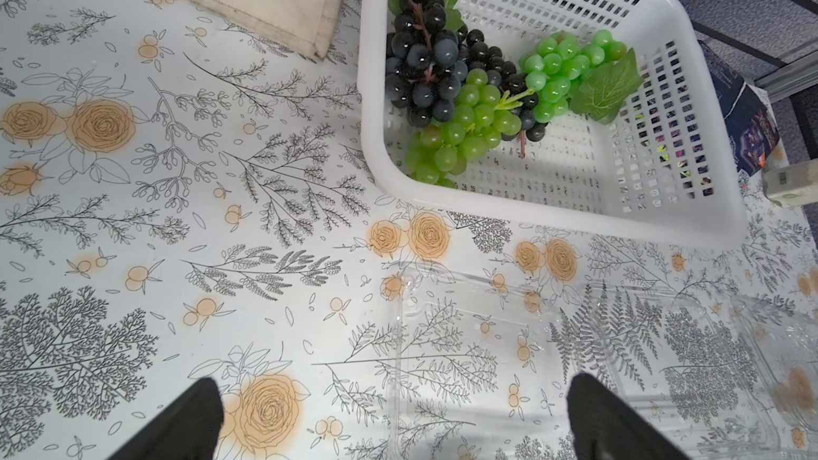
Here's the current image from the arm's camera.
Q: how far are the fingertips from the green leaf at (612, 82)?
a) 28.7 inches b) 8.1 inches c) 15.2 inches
c)
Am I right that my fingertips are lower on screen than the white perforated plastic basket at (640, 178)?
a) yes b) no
a)
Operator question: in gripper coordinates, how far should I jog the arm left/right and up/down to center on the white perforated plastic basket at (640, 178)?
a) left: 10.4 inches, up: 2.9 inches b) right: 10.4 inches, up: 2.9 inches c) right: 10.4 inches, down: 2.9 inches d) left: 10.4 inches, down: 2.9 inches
c)
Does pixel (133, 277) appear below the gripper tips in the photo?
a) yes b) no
b)
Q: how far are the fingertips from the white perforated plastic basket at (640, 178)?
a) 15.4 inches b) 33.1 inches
a)
